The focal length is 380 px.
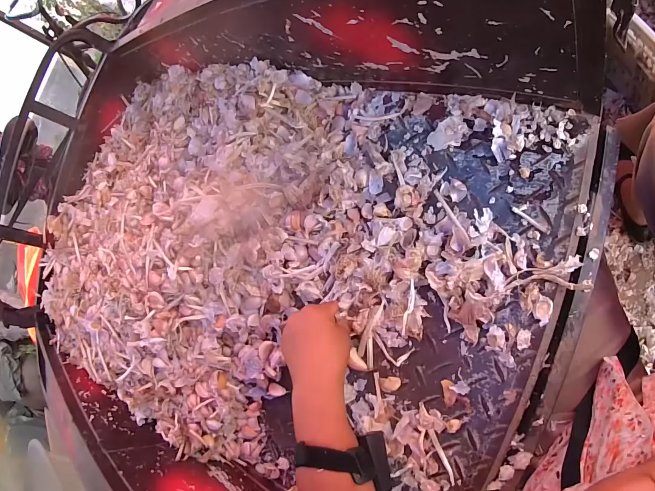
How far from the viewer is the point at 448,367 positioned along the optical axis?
0.38 m

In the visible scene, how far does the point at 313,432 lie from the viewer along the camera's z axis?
1.028ft

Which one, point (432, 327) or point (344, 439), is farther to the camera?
point (432, 327)

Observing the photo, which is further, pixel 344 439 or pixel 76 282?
pixel 76 282

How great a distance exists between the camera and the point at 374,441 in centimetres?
35.3

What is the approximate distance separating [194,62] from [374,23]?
407 mm

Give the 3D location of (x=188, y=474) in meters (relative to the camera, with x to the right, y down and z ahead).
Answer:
(-0.215, 0.325, 0.439)

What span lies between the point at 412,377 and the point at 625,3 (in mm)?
424

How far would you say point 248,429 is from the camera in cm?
52.1

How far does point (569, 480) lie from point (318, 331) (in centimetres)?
30.3

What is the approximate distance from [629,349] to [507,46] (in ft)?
1.32

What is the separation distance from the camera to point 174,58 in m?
0.60

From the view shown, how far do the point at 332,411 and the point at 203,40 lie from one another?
1.725 ft

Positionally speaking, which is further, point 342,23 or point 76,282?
point 76,282

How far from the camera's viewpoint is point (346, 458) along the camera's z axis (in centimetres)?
29.8

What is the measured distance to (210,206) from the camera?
488 millimetres

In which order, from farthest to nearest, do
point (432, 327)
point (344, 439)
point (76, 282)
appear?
1. point (76, 282)
2. point (432, 327)
3. point (344, 439)

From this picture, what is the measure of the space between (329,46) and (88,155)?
2.062 ft

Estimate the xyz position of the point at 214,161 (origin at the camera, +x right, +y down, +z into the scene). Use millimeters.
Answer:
(-165, -116, 510)

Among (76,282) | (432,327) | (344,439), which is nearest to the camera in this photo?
(344,439)

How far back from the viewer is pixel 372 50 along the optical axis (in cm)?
37.9

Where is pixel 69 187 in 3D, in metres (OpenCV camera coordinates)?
(-0.585, -0.114, 0.684)

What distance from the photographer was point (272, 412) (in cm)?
51.3
